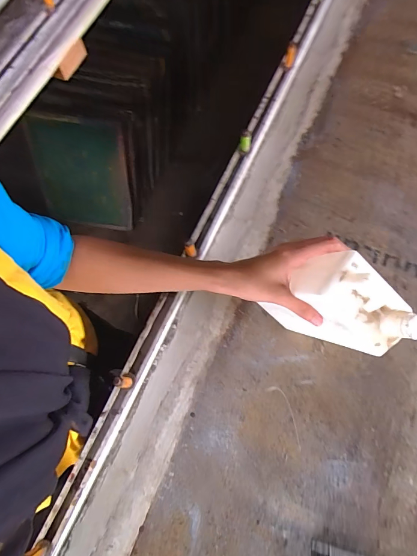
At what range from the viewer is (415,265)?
0.547 meters

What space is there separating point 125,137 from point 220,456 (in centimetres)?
106.8

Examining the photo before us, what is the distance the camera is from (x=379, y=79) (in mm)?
686

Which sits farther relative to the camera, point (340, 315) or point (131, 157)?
point (131, 157)

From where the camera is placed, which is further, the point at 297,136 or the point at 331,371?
the point at 297,136

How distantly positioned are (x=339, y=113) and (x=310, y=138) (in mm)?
84

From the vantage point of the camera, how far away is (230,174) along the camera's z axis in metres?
0.580

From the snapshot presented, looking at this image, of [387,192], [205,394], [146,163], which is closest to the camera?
[205,394]

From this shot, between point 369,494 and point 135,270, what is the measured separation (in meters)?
0.419

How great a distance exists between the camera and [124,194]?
1319 mm

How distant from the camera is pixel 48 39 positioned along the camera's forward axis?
2.041 ft

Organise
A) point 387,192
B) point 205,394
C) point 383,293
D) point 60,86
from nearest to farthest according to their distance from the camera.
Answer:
point 383,293 < point 205,394 < point 387,192 < point 60,86

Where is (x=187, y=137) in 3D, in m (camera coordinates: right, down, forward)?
(-0.100, -0.679, 1.686)

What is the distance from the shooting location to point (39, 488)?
26.4cm

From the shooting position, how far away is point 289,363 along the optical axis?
19.62 inches

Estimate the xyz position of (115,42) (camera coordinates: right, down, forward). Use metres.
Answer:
(-0.322, -0.808, 1.214)

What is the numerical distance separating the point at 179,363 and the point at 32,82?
1.792 ft

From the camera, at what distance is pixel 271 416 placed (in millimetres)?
474

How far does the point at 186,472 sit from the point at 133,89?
1165 millimetres

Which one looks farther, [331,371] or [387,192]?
[387,192]

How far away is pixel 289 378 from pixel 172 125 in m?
1.484

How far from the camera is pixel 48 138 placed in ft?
3.886

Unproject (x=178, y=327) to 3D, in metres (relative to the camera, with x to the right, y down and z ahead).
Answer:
(-0.046, 0.077, 0.522)
